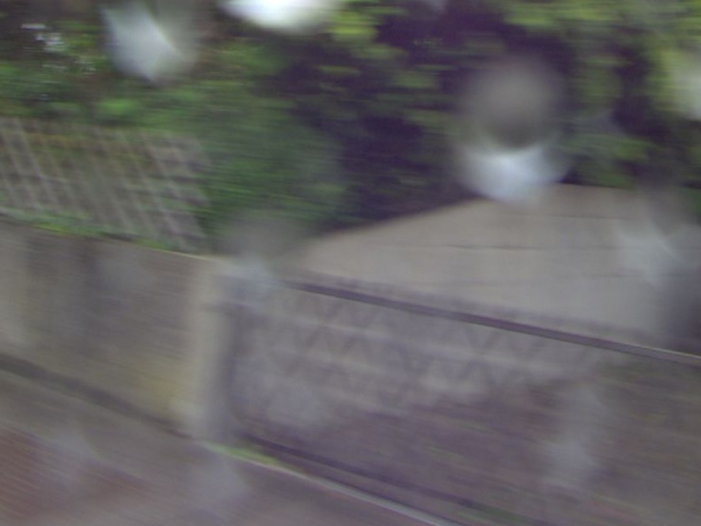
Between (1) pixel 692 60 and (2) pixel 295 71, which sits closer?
(2) pixel 295 71

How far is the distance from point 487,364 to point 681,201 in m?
3.11

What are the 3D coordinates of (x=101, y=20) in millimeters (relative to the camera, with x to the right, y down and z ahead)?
(-1485, -1398, 5656)

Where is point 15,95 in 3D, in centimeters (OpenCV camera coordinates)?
(-215, -105, 619)

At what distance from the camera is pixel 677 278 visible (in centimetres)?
888

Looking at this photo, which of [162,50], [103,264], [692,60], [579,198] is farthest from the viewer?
[579,198]

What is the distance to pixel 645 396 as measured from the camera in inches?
287

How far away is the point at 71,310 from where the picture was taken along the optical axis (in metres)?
5.41

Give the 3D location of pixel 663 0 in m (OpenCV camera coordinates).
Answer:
(2.36, -1.89, 6.79)

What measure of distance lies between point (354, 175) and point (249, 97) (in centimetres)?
129

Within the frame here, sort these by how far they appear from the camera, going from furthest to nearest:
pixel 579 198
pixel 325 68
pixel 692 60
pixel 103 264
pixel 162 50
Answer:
pixel 579 198
pixel 692 60
pixel 162 50
pixel 103 264
pixel 325 68

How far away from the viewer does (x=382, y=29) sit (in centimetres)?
549

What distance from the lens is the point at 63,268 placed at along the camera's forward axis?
5.47m

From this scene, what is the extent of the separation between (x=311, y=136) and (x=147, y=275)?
3.82 feet

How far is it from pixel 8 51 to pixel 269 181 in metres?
2.60

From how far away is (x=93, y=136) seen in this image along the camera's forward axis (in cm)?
541

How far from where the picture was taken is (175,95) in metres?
5.42

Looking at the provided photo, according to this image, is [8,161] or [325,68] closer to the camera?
[325,68]

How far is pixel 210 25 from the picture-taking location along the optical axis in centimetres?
550

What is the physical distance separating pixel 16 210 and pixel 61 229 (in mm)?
414

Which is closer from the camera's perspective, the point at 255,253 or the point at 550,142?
the point at 255,253

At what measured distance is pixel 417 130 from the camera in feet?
18.1

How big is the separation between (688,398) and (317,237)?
3520 mm
